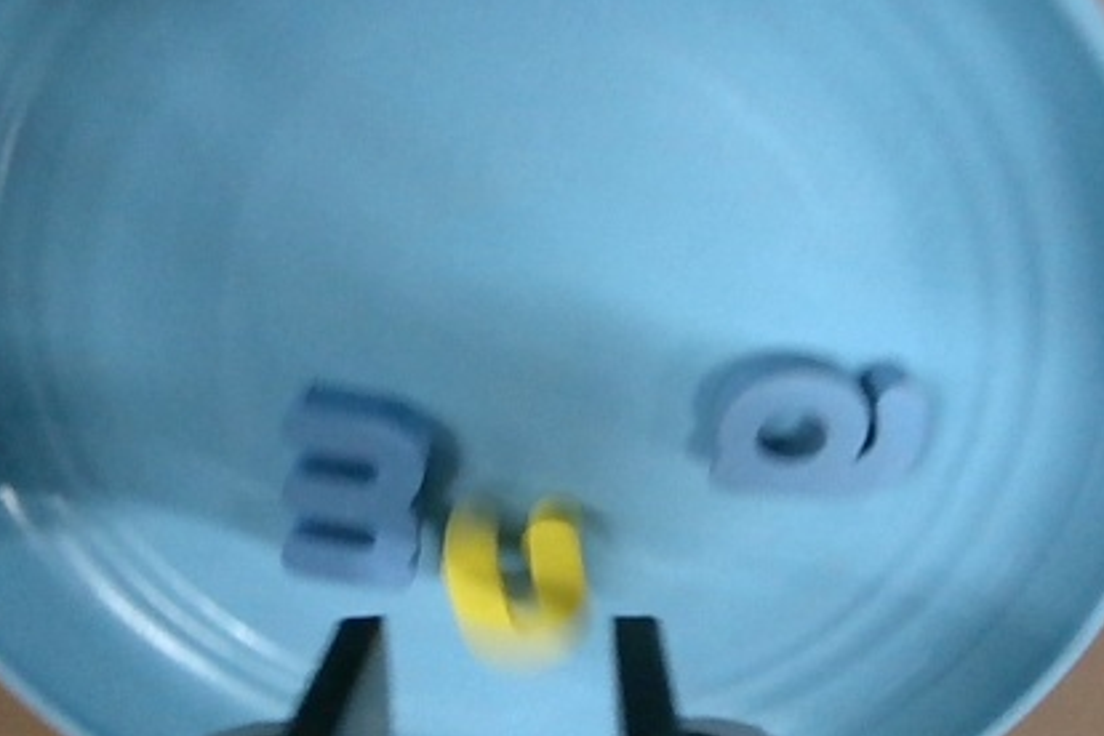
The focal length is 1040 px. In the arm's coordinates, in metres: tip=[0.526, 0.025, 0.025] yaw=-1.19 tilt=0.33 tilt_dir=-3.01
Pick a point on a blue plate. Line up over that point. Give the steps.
Blue plate: at (502, 54)
Spot straight below the gripper: (507, 614)
Offset right in the image ≈ 0.001 m
Offset up in the image ≈ 0.092 m
Image right, in the arm's axes = (cos(yaw), sin(yaw)) = (cos(-1.19), sin(-1.19)) = (0.372, -0.928)
Image up, in the arm's axes = (-sin(yaw), cos(yaw)) = (0.928, 0.372)
Move = offset right × image right + offset up × image up = 0.001 × (0.372, -0.928) + 0.092 × (0.928, 0.372) = (0.086, 0.033) m
Target = tip + move = (0.526, 0.025) + (0.086, 0.033) = (0.612, 0.058) m
Distance to move = √(0.086² + 0.033²) = 0.092 m
Already lined up (within 0.02 m)? 0.092 ≥ 0.02, so no
